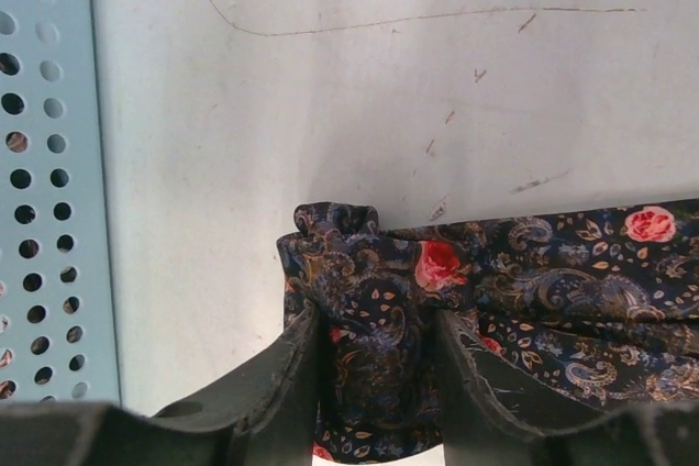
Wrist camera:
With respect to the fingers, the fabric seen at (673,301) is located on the right.
